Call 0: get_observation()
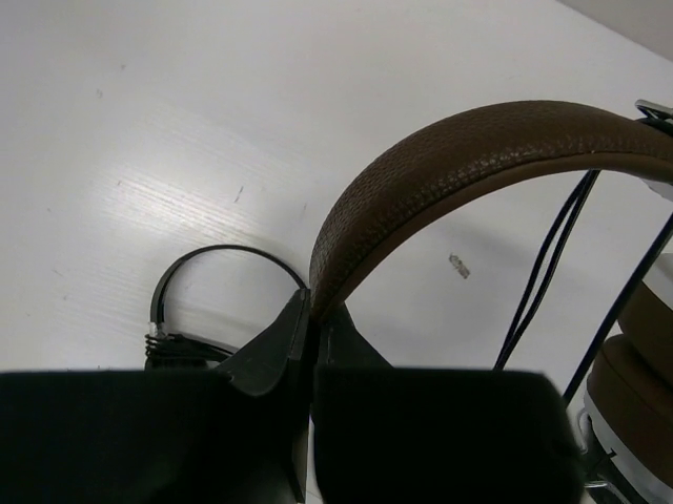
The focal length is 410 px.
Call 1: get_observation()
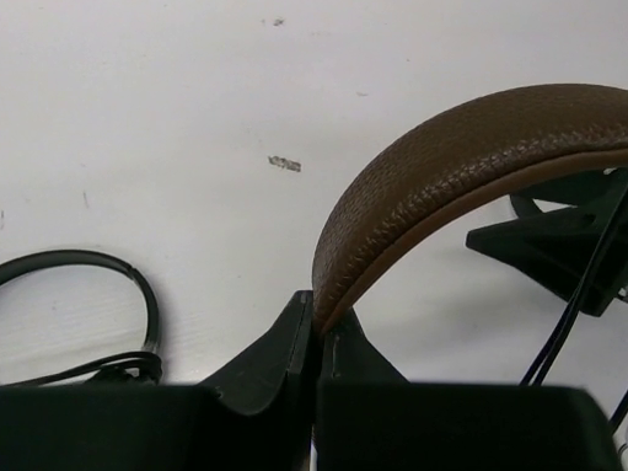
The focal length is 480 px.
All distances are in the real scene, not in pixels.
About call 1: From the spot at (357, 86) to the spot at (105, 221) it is 273 mm.
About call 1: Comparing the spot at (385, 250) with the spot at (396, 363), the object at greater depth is the spot at (396, 363).
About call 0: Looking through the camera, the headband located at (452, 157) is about 95 mm away.
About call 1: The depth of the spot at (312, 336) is 114 mm.
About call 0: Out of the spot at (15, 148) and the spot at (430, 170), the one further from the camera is the spot at (15, 148).
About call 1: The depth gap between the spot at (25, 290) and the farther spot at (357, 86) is 111 mm.
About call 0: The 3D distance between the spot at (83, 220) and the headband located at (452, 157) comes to 382 mm.
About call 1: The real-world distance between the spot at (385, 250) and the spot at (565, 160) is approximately 39 mm.
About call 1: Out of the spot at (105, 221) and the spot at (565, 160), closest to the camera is the spot at (565, 160).
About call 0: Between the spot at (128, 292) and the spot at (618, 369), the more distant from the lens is the spot at (128, 292).
